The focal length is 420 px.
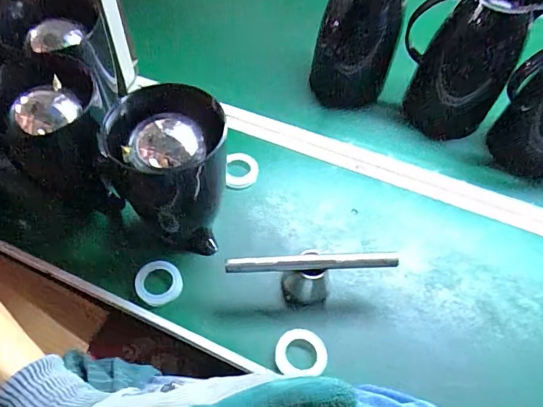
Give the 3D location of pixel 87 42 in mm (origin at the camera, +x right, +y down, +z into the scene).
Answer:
(-237, -207, 525)

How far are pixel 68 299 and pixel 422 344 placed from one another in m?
0.463

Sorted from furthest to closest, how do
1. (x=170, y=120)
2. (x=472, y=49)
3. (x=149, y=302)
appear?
(x=472, y=49), (x=149, y=302), (x=170, y=120)

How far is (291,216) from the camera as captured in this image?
0.598m

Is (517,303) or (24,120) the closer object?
(24,120)

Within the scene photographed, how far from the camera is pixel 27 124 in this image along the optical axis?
1.524ft

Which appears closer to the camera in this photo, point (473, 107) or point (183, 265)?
point (183, 265)

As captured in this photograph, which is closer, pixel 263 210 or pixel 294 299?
pixel 294 299

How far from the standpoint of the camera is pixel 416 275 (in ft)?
1.836

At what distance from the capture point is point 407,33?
0.646 meters

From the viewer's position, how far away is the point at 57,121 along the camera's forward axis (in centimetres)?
46.1

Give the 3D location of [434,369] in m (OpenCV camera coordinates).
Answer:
(0.188, 0.195, 0.501)

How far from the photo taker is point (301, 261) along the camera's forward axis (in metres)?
0.491

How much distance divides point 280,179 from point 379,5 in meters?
0.284

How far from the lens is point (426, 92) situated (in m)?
0.711

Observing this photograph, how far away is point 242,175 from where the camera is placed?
0.621 metres

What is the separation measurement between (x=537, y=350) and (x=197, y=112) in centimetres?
48.3

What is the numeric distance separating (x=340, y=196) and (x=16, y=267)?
46.8cm

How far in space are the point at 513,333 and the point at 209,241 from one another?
38.9 cm

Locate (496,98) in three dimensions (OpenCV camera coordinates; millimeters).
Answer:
(334, -156, 673)

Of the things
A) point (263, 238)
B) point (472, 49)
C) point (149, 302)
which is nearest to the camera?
point (149, 302)

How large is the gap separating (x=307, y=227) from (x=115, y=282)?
294 millimetres

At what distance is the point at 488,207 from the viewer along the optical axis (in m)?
0.654
